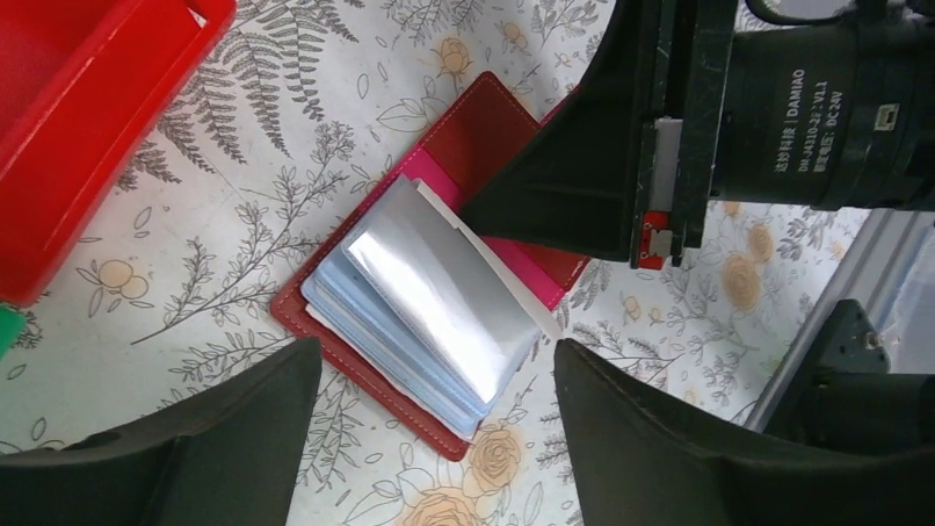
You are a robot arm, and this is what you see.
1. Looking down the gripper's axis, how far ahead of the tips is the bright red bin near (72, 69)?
Roughly 4.9 cm.
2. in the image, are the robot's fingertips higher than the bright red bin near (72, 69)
No.
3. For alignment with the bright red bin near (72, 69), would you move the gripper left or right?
Left.
